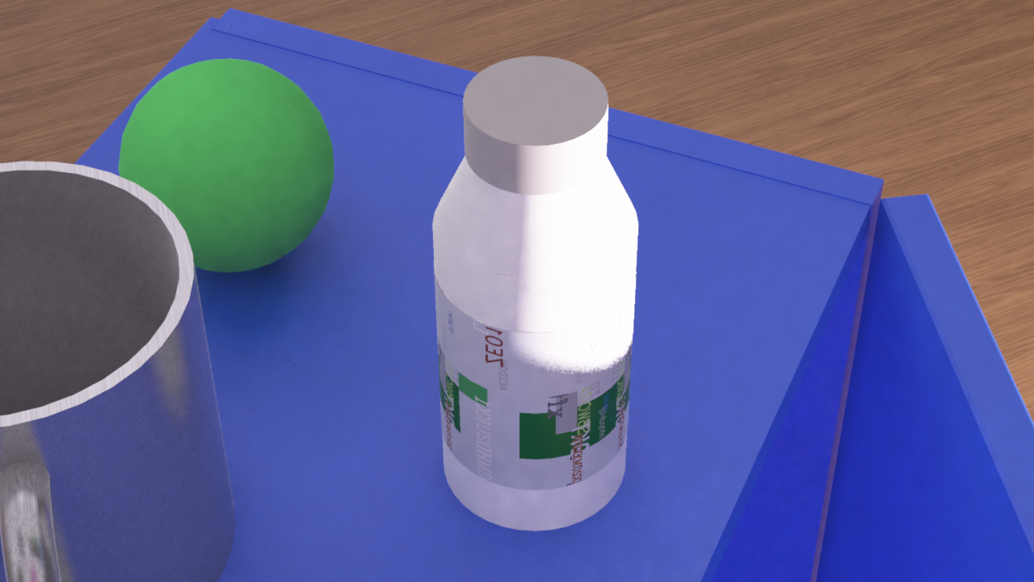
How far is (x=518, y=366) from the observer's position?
416 millimetres

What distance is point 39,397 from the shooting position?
47.3 cm

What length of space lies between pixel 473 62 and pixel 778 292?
105.9cm

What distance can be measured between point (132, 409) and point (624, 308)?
0.356 feet

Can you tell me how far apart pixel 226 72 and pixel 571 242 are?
5.35 inches

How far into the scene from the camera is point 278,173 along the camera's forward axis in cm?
48.6

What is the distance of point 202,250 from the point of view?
492 mm

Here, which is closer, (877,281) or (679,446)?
(679,446)

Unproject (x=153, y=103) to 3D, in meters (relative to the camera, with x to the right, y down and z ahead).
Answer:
(-0.094, -0.048, 0.491)

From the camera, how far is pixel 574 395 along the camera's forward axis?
0.42 meters

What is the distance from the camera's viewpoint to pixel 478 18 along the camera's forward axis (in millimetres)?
1595

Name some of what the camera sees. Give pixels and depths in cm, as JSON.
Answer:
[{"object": "ball", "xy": [232, 160], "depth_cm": 48.1}]

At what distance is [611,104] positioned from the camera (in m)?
1.51

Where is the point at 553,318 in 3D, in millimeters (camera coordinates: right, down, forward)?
(8, 6, 406)

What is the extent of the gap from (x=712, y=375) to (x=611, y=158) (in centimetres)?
9.0

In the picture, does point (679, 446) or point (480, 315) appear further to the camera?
point (679, 446)

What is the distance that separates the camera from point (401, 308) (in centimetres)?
50.9

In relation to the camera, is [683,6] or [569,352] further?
[683,6]
